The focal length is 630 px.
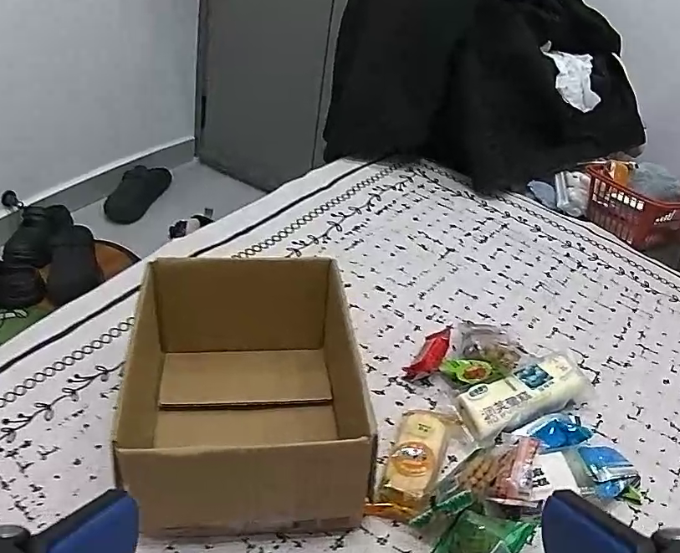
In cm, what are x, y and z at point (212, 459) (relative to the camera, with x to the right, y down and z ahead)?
(-6.8, 9.7, 31.8)

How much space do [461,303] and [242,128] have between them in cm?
122.4

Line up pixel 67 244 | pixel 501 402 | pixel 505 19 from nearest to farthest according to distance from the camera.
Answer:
pixel 501 402 < pixel 505 19 < pixel 67 244

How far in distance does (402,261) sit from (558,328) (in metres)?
0.17

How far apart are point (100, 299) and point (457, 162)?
0.48m

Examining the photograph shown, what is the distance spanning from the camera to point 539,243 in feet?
2.32

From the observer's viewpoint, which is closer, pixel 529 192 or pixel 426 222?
pixel 426 222

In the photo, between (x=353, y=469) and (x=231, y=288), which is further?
(x=231, y=288)

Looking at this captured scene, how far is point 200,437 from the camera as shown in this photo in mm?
433

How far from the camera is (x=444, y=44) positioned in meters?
0.72

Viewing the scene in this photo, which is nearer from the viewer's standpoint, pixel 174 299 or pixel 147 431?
pixel 147 431

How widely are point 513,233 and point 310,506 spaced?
46.4 cm

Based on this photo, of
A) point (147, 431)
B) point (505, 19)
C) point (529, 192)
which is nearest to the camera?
point (147, 431)

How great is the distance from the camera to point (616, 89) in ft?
2.84

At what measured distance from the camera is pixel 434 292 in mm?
611

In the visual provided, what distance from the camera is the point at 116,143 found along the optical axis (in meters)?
1.56

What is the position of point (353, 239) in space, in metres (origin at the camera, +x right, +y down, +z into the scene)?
(0.014, -0.040, 0.673)

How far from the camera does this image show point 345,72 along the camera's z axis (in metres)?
0.87

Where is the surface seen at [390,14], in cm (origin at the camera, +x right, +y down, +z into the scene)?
(6.4, -34.2, 75.9)

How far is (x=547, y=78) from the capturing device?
0.80m

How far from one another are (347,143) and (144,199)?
0.87 meters

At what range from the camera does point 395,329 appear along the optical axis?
1.842 feet

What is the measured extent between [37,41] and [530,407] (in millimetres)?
1297
